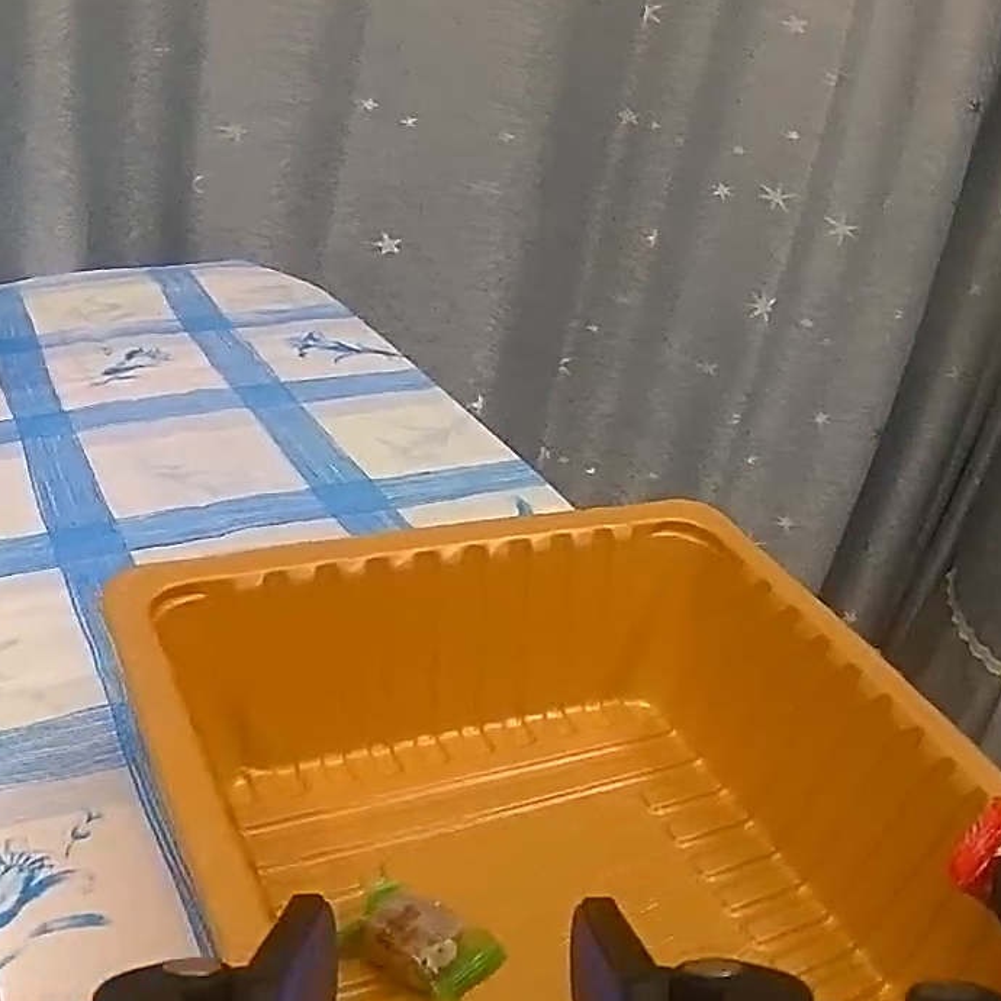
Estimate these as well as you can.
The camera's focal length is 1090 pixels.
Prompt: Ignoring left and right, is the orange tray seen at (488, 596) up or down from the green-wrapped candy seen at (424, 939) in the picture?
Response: up

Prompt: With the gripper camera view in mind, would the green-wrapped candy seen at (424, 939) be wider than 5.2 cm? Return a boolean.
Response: False

